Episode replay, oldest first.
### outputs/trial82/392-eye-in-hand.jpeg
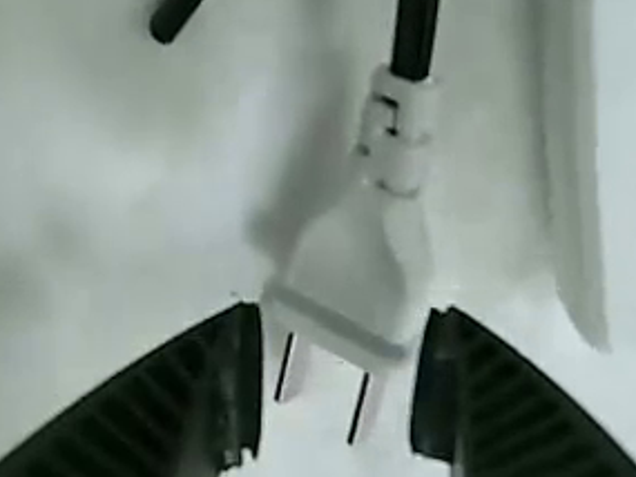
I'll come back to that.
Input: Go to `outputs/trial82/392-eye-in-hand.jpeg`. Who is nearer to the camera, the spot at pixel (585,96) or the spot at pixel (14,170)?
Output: the spot at pixel (585,96)
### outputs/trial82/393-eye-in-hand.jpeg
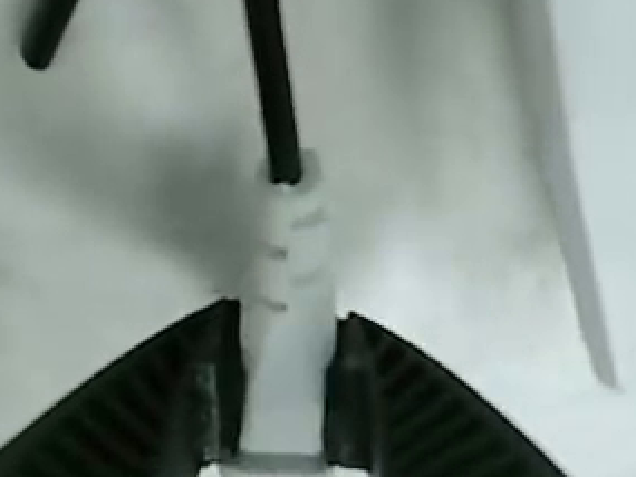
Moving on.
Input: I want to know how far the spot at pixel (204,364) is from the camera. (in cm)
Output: 11.6 cm
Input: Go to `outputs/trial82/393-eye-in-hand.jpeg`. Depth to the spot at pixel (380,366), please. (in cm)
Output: 11.8 cm
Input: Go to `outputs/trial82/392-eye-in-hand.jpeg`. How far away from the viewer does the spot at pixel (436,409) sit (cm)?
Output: 12.0 cm
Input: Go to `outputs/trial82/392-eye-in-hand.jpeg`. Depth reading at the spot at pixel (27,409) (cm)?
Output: 16.0 cm
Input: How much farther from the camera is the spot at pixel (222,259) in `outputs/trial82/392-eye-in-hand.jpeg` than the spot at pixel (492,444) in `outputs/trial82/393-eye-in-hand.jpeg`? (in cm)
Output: 4.7 cm
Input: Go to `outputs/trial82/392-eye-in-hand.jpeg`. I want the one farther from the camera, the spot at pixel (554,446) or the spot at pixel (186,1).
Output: the spot at pixel (186,1)
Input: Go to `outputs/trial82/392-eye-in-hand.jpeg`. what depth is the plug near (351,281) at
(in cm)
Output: 14.2 cm
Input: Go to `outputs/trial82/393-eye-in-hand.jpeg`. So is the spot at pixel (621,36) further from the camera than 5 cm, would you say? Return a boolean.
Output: true
